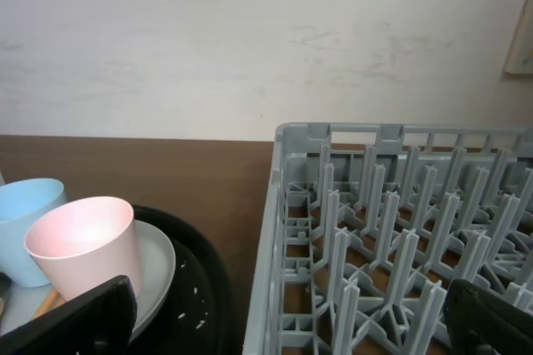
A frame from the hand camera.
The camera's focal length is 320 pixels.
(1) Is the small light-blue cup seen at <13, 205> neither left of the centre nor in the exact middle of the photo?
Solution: no
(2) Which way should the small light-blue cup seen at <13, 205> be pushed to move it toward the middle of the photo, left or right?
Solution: right
